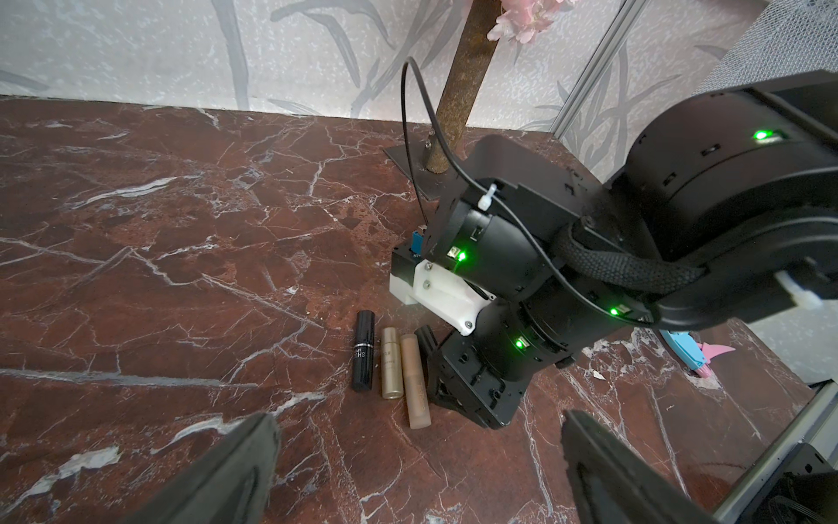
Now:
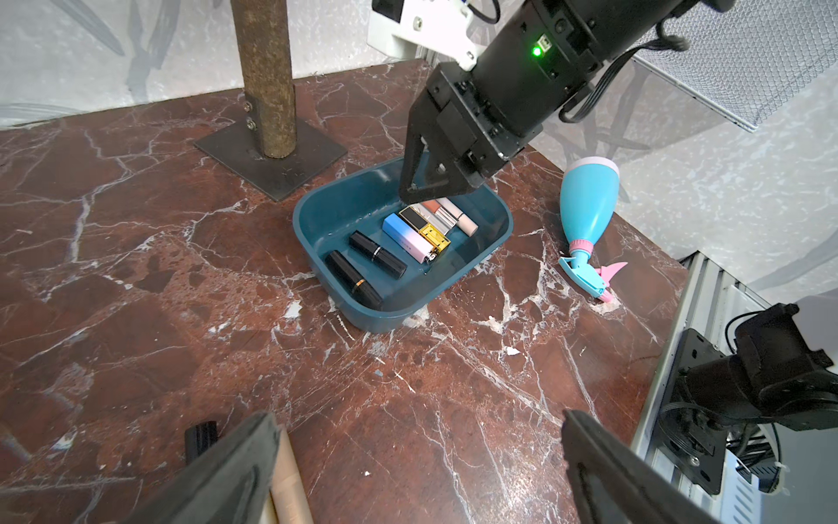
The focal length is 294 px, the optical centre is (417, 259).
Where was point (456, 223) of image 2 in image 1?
hidden
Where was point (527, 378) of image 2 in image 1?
[609, 403]
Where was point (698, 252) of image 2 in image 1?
[831, 380]
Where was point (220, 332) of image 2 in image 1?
[381, 266]
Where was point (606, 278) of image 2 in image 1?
[708, 355]
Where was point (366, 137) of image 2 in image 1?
hidden
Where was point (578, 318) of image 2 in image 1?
[669, 378]
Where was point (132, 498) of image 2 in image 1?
[320, 338]
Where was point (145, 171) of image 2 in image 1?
[353, 157]
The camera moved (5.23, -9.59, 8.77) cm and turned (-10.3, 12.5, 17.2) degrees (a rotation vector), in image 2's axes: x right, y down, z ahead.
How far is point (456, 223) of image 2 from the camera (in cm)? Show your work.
Same point in image 1: hidden, so can't triangulate
Depth ≈ 40.7 cm
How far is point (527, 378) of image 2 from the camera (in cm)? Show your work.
Same point in image 1: (609, 403)
Lens distortion: small, but non-square pixels can throw off triangulation
Depth ≈ 33.0 cm
